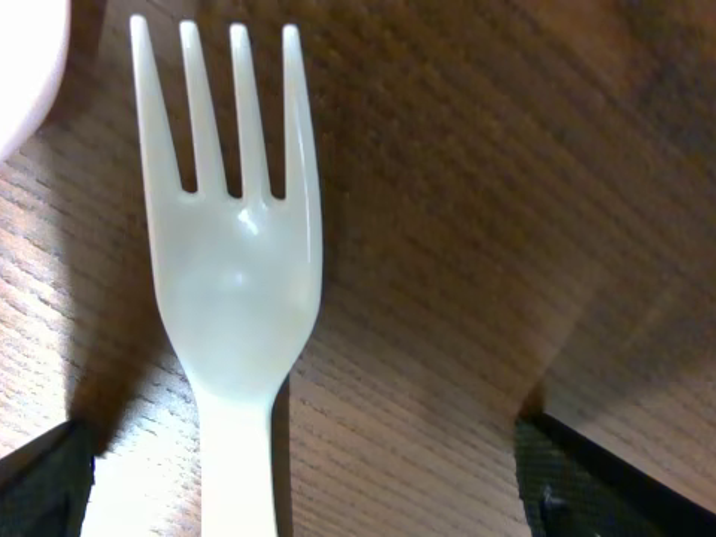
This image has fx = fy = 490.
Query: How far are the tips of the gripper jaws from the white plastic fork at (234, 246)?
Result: 0.044 m
